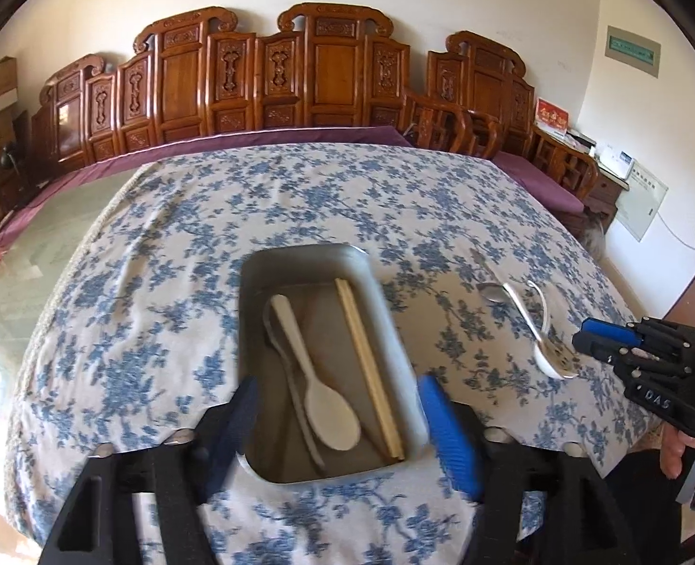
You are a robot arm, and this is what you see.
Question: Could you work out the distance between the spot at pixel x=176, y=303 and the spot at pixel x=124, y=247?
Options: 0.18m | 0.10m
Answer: 0.18m

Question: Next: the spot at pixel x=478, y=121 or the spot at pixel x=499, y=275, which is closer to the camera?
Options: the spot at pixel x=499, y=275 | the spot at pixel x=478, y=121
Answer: the spot at pixel x=499, y=275

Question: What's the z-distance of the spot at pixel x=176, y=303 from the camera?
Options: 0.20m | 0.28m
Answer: 0.28m

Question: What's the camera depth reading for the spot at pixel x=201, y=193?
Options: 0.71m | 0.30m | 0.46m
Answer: 0.46m

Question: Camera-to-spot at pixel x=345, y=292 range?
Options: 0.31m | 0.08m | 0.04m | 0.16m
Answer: 0.31m

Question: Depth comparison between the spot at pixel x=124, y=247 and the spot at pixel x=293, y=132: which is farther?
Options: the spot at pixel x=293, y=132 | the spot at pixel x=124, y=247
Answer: the spot at pixel x=293, y=132

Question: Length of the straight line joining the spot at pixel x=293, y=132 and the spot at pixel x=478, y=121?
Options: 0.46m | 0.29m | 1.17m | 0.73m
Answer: 0.73m

